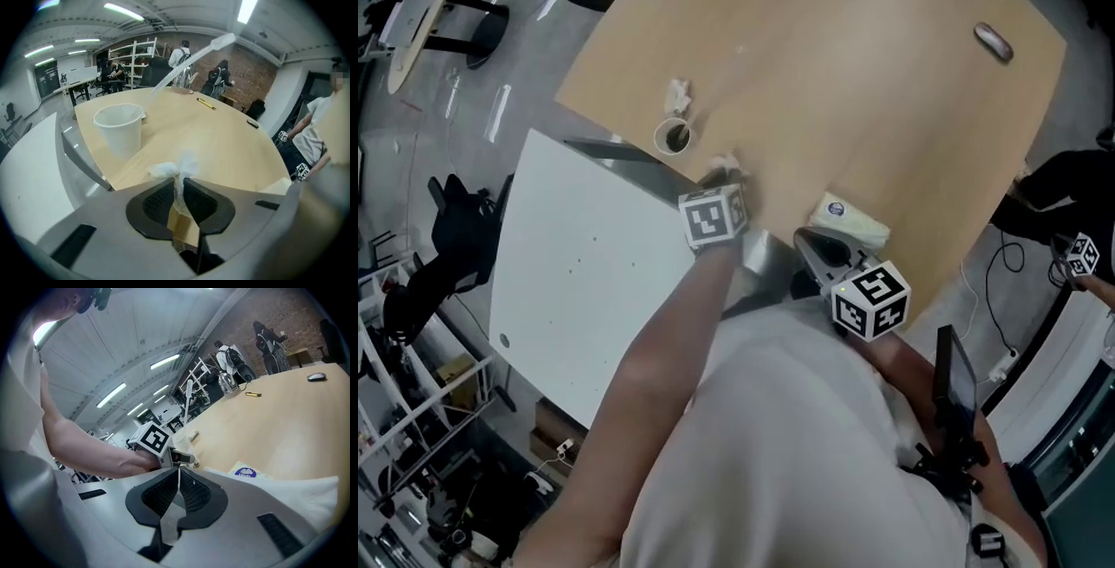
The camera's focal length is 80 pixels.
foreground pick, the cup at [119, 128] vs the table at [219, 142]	the cup
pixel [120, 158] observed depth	11.9 cm
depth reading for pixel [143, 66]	252.5 cm
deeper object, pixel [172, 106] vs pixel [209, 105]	pixel [209, 105]
